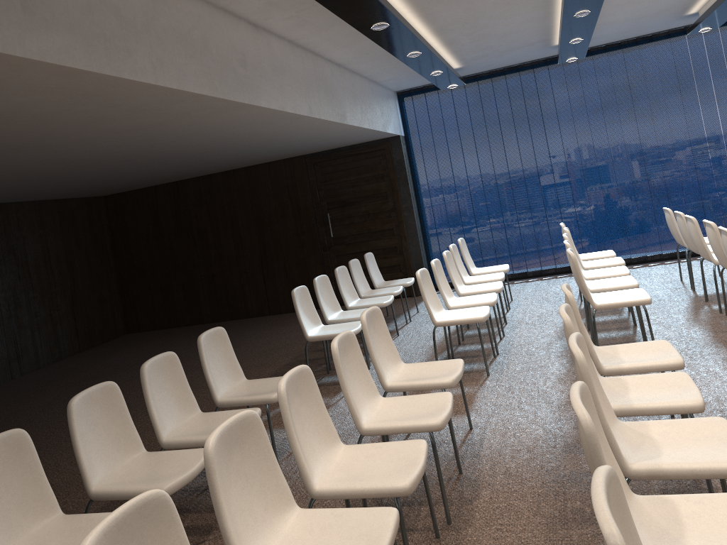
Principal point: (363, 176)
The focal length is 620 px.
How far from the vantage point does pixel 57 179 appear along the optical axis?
7363 mm

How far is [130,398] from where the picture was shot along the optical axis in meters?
6.41

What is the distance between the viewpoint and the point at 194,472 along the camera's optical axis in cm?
300

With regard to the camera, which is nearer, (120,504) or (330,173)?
(120,504)

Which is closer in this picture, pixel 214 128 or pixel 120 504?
pixel 120 504

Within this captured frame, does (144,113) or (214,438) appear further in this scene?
(144,113)

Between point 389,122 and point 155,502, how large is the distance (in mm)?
7456

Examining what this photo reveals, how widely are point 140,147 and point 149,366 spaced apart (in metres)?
2.88

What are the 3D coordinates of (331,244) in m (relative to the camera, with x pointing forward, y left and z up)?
(9.83, 0.51, -1.08)

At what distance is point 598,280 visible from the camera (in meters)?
5.77

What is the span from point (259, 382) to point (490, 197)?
5.73 meters

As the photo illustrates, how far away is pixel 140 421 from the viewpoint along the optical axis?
553 cm

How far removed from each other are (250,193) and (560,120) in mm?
4954

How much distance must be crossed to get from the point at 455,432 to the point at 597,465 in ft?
8.14

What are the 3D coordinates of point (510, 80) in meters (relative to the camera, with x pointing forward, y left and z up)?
(9.20, -2.17, 1.42)

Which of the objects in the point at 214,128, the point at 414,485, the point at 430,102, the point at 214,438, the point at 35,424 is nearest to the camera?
the point at 214,438

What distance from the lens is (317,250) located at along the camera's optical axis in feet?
32.3

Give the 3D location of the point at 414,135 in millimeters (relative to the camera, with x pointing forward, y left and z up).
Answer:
(9642, -787, 640)

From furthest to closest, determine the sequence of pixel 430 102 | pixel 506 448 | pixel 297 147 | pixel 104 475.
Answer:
pixel 430 102 → pixel 297 147 → pixel 506 448 → pixel 104 475

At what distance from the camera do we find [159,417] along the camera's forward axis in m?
3.53

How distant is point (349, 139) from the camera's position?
8763 mm

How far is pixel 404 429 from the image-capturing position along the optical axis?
10.0 ft

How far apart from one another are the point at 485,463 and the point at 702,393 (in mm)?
1548
